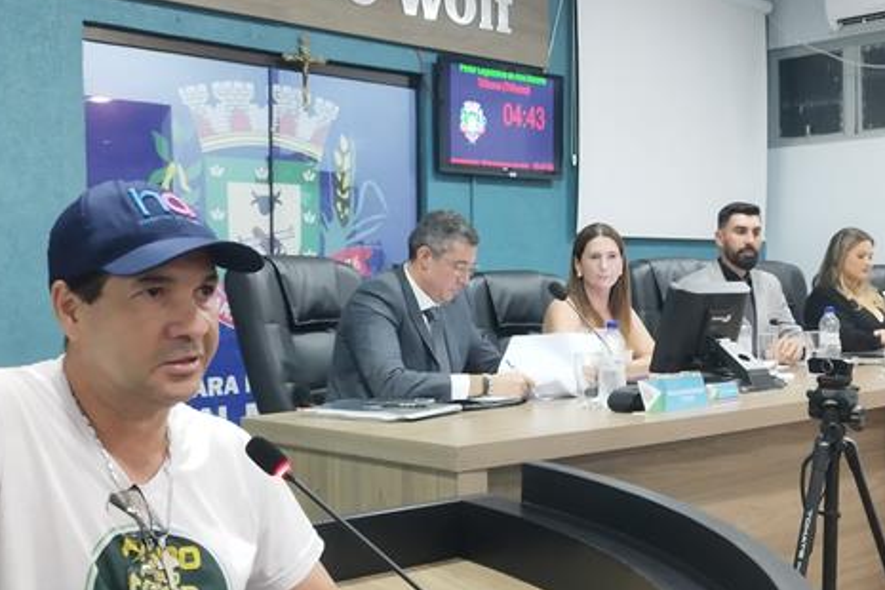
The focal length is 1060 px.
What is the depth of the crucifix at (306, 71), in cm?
498.1
